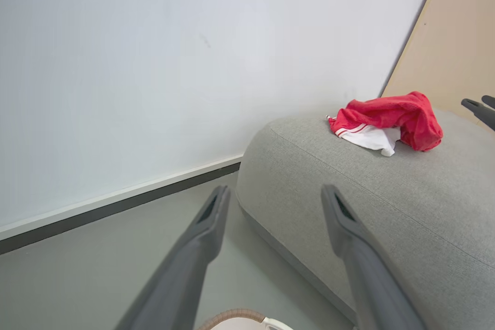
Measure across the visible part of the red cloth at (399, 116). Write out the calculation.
Real span ≈ 19.5 cm
Endpoints: (346, 106), (439, 125)
Span in pixels = √((439 − 346)² + (125 − 106)²) = 95 px
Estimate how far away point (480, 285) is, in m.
0.309
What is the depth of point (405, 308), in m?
0.056
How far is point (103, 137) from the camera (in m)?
0.493
